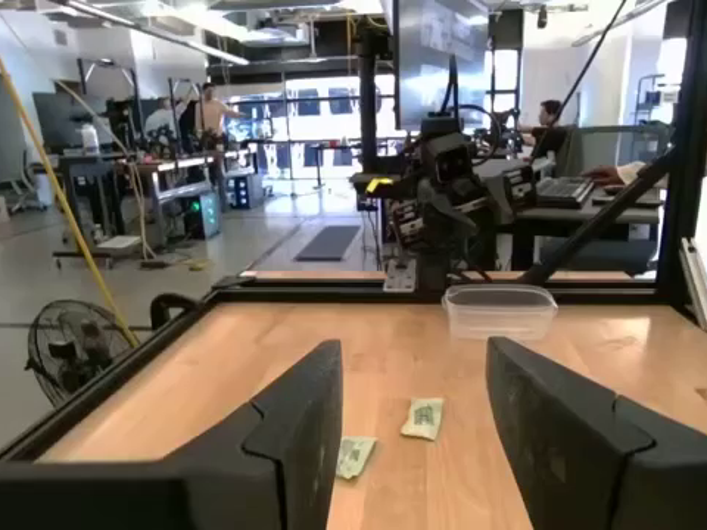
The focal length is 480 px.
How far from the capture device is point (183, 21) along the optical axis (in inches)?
211.37

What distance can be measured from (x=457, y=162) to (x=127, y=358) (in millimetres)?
469

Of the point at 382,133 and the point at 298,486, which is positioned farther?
the point at 382,133

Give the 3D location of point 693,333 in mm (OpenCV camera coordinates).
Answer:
(454, 92, 618)

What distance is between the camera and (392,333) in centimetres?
66.6

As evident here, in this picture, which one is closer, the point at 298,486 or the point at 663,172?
the point at 298,486

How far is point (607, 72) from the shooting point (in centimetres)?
485.3

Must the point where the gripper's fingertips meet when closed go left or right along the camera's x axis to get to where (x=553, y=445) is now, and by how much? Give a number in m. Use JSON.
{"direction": "right", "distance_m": 0.018}

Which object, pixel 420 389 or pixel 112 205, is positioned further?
pixel 112 205

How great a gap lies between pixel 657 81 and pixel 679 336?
515.0cm

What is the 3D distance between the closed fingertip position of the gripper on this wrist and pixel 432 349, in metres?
0.516

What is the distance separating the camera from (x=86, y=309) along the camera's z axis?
1699 mm

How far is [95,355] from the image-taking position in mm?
1739

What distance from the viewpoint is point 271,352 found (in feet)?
2.034

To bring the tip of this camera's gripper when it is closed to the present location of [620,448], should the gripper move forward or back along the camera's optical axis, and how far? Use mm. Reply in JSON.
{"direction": "back", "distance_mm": 51}

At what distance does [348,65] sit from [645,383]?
5381 millimetres

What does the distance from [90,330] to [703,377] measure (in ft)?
5.908

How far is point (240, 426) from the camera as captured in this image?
6.7 cm

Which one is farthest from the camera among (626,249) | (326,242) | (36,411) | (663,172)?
(326,242)

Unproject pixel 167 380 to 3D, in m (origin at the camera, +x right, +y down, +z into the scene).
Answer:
(-0.218, 0.135, 0.560)

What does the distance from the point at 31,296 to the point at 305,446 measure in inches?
167.59

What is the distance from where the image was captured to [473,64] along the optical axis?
5.254ft

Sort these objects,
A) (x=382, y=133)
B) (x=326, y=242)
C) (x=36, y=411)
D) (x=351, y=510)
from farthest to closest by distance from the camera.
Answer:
(x=326, y=242), (x=36, y=411), (x=382, y=133), (x=351, y=510)

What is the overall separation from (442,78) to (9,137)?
21.563 ft

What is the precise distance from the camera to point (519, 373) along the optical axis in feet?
0.281

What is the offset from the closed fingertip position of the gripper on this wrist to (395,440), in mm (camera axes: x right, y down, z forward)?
(25, 141, 325)

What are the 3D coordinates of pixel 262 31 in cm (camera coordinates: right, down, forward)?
(-101.3, -261.3, 537.2)
